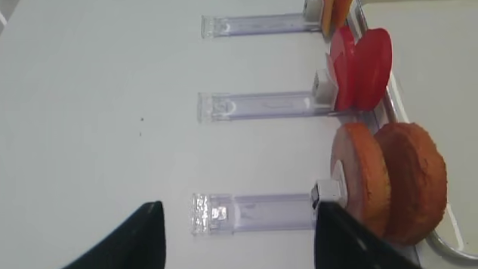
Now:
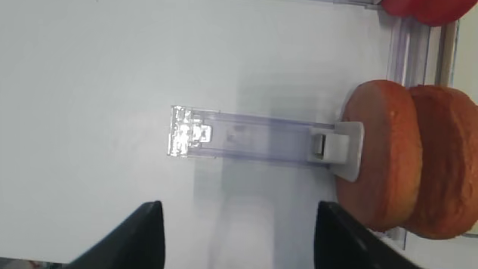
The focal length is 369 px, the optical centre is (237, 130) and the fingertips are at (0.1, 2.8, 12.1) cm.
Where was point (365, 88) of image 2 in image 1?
[338, 133]
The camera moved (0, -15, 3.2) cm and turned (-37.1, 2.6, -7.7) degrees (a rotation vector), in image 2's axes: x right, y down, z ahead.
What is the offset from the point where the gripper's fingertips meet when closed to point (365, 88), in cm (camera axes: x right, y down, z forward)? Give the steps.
In image 1: (338, 133)
Lens distortion: small
Corrected for the turn = (338, 133) rotated by (37.1, -2.6, 7.7) degrees = (358, -124)
Disparity in y = -124 − 88 = -212 px
Pixels from centre = -124 − 130 = -254 px
Depth = (focal length × move down − pixels from centre × move ahead) / disparity = (369 × (-15) − (-254) × 3.2) / (-212) = (-5535 − (-812.8)) / (-212) = -4722.2 / (-212) = 22.3 cm
Right of the camera = (x − centre x) × depth / focal length = (365 − 237) × 22.3 / 369 = 7.7 cm
Down from the camera = (y − centre y) × depth / focal length = (88 − 130) × 22.3 / 369 = -2.5 cm
From the fingertips = (right, down, depth) − fingertips = (7.7, -2.5, 22.3) − (0.1, 2.8, 12.1) = (7.6, -5.3, 10.2) cm
Between the fingers? no
